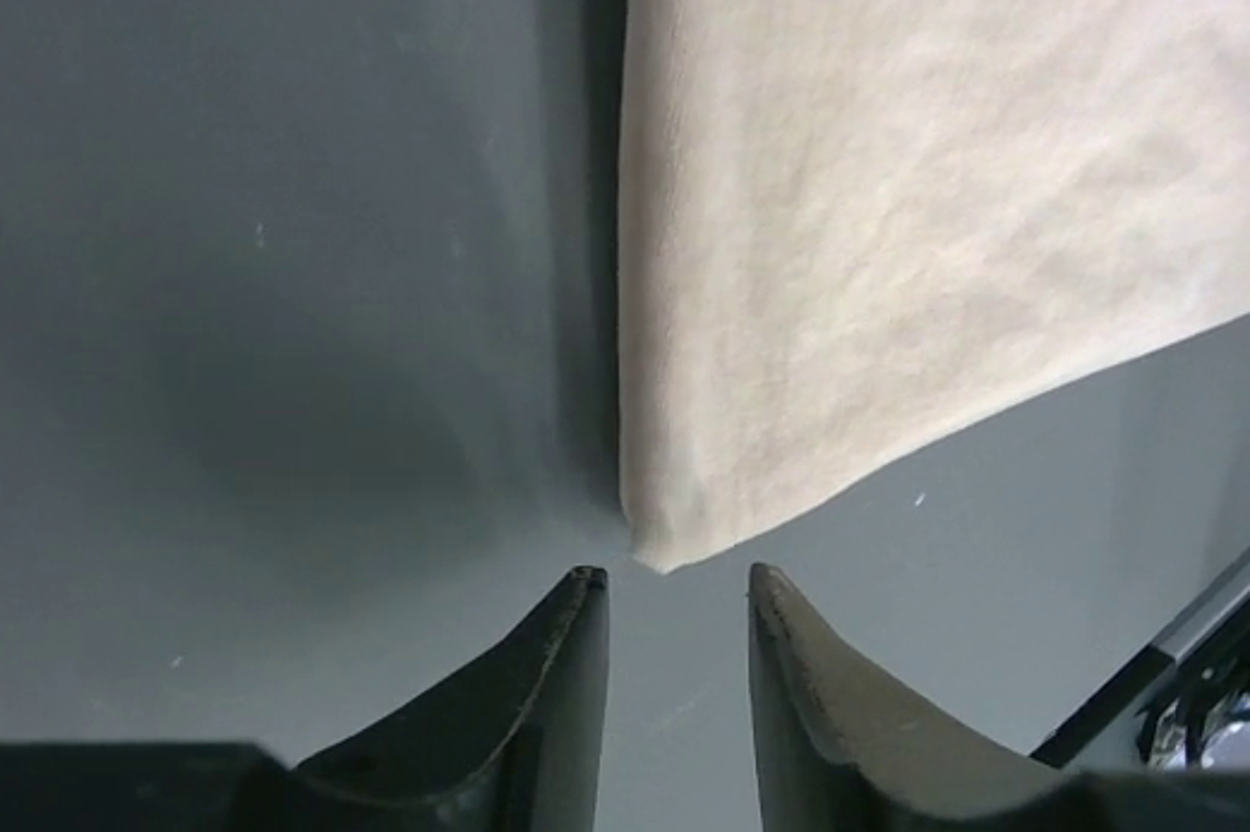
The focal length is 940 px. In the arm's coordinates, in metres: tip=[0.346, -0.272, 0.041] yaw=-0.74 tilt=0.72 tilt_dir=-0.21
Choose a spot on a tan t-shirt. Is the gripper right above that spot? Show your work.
Tan t-shirt: at (946, 181)
Spot straight below the gripper: (629, 551)
Error right in the picture ≈ 0.065 m
Error up in the picture ≈ 0.052 m
Picture right, in the arm's axes = (cos(yaw), sin(yaw)) = (cos(-0.74), sin(-0.74)) = (0.738, -0.674)
Picture up, in the arm's axes = (-sin(yaw), cos(yaw)) = (0.674, 0.738)
Move = error right * picture right + error up * picture up = 0.065 * (0.738, -0.674) + 0.052 * (0.674, 0.738) = (0.083, -0.005) m
New position = tip + move = (0.346, -0.272) + (0.083, -0.005) = (0.429, -0.277) m
Length of the move = sqrt(0.083^2 + (-0.005)^2) = 0.083 m
Lined up (within 0.02 m)? 0.083 >= 0.02, so no
